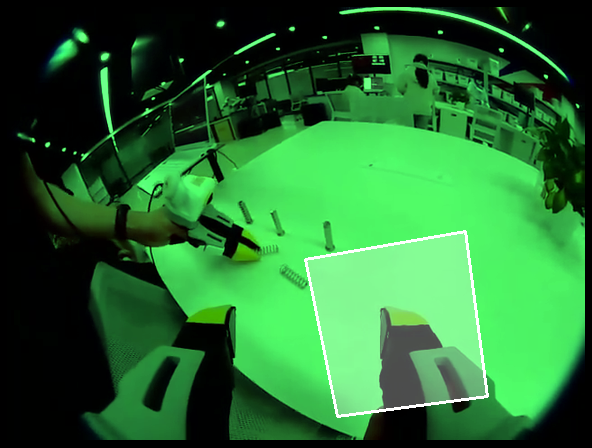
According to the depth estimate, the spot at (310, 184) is 50.8 centimeters from the camera.
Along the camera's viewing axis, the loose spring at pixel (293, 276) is 29.6 centimeters out.
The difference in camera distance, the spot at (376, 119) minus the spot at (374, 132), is 27.6 centimeters.
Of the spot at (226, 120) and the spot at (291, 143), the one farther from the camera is the spot at (226, 120).
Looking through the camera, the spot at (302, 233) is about 37.0 centimeters away.
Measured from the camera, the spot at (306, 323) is 23.6 centimeters away.
